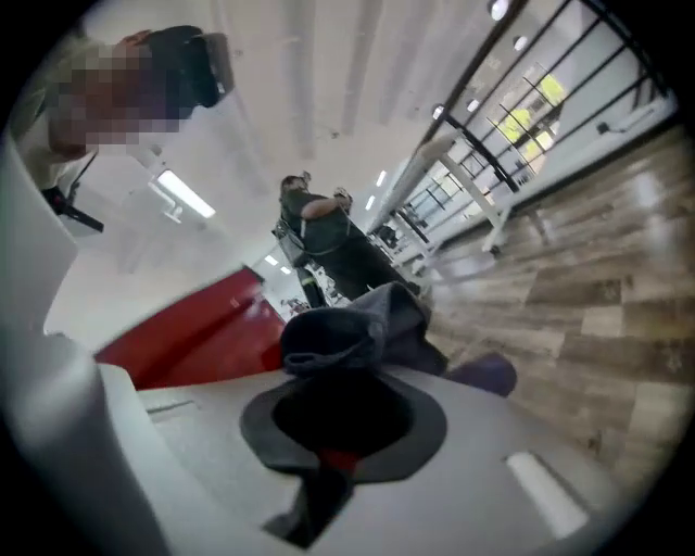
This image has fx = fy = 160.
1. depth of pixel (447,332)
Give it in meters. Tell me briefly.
I'd say 0.674 metres.
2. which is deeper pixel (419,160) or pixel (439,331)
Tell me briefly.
Pixel (419,160), by depth.
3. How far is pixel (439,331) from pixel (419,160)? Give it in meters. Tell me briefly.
That's roughly 1.117 metres.
